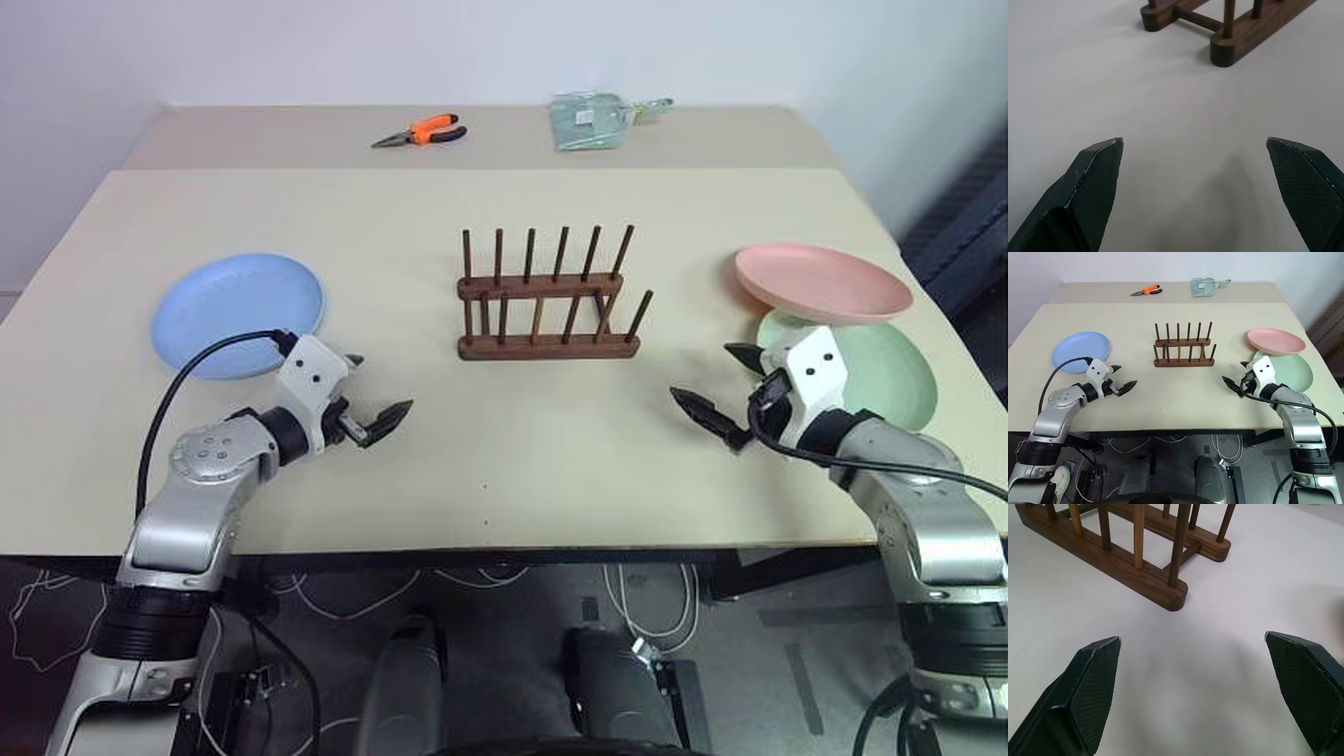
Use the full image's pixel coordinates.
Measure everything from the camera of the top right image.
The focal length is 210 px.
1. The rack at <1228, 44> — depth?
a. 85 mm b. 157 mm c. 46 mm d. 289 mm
b
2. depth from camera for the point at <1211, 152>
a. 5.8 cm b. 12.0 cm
b
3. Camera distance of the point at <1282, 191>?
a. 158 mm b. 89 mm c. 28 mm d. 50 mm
b
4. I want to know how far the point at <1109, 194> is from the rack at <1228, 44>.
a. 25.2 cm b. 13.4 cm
b
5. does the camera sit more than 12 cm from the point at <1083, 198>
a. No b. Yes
a
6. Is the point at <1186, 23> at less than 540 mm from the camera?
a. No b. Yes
b
